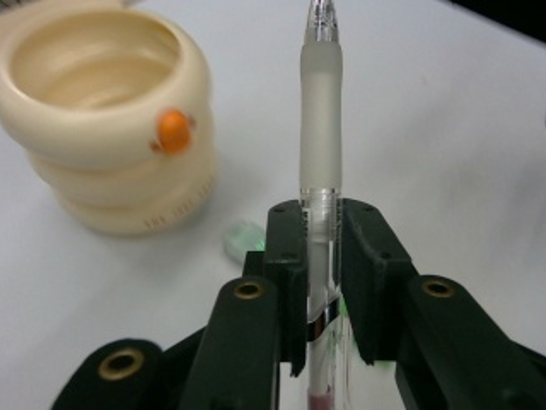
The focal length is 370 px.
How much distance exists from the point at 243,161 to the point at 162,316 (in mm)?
124

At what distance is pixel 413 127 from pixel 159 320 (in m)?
0.251

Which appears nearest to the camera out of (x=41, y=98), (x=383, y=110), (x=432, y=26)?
(x=41, y=98)

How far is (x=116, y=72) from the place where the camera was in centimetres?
22.3

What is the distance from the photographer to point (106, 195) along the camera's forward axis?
0.194m

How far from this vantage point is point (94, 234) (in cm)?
23.8

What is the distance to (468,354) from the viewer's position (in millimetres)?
52

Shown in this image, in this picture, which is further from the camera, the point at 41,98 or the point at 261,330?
the point at 41,98

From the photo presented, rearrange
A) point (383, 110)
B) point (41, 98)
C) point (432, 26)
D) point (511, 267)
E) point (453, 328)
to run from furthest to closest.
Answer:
point (432, 26), point (383, 110), point (511, 267), point (41, 98), point (453, 328)

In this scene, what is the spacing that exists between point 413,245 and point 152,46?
20.7 cm

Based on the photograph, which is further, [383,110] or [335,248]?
[383,110]

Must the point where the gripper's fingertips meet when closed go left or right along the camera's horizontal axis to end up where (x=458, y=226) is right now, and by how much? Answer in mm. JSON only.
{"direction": "right", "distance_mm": 121}

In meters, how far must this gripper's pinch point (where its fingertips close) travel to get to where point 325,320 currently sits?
0.034

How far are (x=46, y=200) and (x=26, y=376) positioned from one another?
0.108m

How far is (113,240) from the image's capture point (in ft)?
0.780

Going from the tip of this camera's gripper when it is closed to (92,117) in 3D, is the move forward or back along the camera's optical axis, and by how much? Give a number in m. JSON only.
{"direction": "forward", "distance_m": 0.047}

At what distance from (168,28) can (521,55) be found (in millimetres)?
378

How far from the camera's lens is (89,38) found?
20.8 centimetres

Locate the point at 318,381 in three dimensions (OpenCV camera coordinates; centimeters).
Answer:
(1.1, 4.2, 8.8)

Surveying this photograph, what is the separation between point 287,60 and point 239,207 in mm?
170

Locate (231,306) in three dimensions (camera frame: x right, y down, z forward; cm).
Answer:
(-0.7, 1.8, 6.5)

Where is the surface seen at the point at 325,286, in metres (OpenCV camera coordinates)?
(0.012, 0.019, 0.086)

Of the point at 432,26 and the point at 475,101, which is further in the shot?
the point at 432,26

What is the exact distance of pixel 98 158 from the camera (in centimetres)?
17.0

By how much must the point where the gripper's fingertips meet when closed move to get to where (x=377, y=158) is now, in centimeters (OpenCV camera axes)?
(6.9, -4.5, 18.0)

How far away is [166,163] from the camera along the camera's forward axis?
0.189m

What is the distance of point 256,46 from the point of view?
0.357 m
